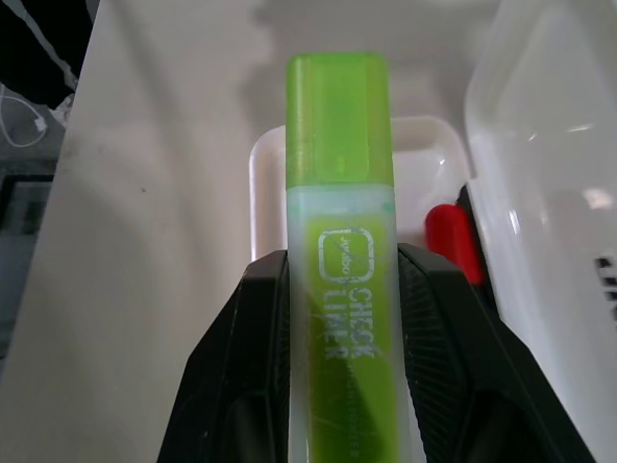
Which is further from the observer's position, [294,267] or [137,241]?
[137,241]

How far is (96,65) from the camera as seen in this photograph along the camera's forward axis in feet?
0.763

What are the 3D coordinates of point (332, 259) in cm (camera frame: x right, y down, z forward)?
(0.5, 0.6, 8.7)

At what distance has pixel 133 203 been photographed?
0.203 m

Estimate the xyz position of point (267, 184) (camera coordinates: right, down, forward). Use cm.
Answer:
(-2.0, -2.3, 20.3)

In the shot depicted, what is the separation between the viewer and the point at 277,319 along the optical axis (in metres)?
0.069

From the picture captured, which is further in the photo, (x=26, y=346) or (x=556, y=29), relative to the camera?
(x=26, y=346)

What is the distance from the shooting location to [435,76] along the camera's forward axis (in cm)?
22.2

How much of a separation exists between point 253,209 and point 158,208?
0.047 m

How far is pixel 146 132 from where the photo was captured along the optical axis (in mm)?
217

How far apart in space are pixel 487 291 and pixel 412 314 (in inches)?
3.74

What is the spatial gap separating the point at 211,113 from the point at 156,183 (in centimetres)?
4.8

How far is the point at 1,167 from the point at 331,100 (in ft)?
3.620

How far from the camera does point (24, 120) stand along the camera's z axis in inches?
38.54

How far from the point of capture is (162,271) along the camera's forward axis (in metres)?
0.191

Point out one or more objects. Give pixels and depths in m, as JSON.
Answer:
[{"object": "green marker", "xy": [340, 290], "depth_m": 0.085}]

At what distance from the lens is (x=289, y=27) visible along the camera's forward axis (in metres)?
0.237

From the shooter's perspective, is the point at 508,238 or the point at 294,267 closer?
the point at 294,267
